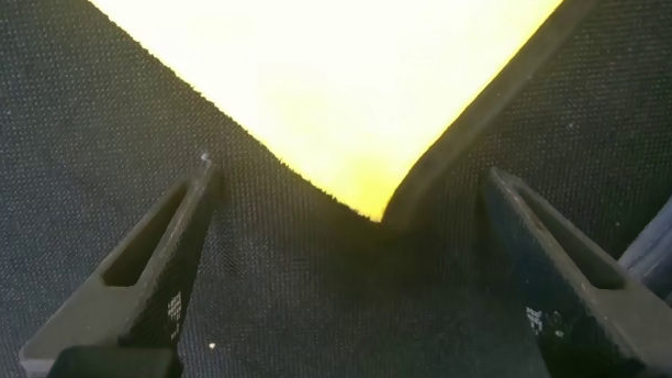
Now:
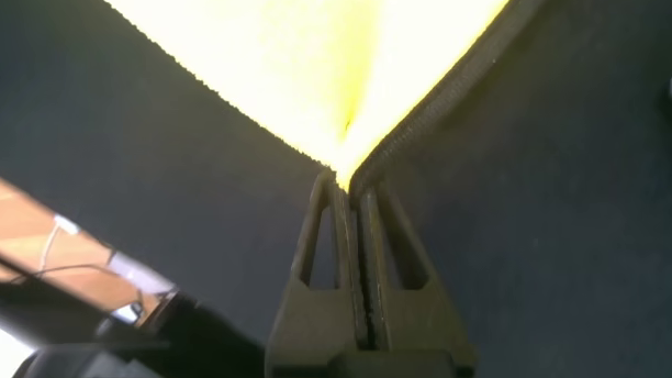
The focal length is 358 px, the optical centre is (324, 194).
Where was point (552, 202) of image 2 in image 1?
out of view
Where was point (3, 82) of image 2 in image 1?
out of view
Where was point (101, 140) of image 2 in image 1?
out of view
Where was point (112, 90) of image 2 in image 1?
out of view
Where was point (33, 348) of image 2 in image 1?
out of view
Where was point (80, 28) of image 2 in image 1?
out of view
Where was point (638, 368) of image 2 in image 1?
out of view
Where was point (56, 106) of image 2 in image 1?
out of view
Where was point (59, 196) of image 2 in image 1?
out of view
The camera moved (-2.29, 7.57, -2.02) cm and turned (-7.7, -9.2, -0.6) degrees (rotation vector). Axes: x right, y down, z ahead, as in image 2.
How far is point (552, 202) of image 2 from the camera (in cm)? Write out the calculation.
Match in image 1: out of view, so can't triangulate
Estimated depth ≈ 16.8 cm
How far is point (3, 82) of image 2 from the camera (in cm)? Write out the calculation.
Match in image 1: out of view, so can't triangulate
Estimated depth ≈ 18.4 cm
